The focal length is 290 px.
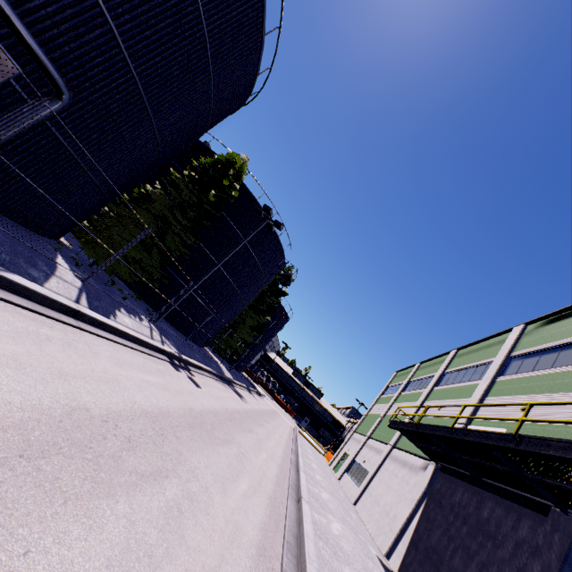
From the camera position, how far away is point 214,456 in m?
7.07

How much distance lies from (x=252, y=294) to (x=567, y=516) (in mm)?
25196

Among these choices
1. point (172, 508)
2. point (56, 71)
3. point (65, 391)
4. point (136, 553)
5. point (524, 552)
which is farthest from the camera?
point (524, 552)

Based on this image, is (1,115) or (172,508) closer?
(172,508)

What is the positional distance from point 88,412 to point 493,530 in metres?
13.0

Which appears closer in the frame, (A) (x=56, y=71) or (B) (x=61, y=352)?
(B) (x=61, y=352)

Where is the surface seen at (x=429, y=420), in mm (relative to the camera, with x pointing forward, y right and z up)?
(20062, 10063, -9436)

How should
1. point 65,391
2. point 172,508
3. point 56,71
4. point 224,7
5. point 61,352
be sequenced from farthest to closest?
point 224,7 > point 56,71 > point 61,352 > point 65,391 > point 172,508

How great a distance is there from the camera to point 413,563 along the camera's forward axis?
38.7ft

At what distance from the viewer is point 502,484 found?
10344mm

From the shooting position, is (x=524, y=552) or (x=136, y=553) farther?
(x=524, y=552)

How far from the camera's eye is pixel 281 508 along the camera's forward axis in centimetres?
784

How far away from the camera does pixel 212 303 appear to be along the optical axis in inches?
984

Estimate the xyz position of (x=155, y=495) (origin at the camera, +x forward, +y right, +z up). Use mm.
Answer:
(4016, -1826, -2943)

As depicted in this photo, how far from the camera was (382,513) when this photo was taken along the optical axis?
54.6 ft

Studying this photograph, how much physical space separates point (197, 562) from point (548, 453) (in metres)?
6.75

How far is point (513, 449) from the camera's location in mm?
6711

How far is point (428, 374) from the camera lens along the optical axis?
27531 mm

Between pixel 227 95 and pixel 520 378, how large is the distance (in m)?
20.0

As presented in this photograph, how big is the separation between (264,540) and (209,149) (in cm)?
2511

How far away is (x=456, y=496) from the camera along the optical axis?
12383mm

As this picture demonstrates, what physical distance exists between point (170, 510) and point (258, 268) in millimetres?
23752

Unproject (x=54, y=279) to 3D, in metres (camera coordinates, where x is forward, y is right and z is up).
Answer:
(8.72, -7.07, 0.20)
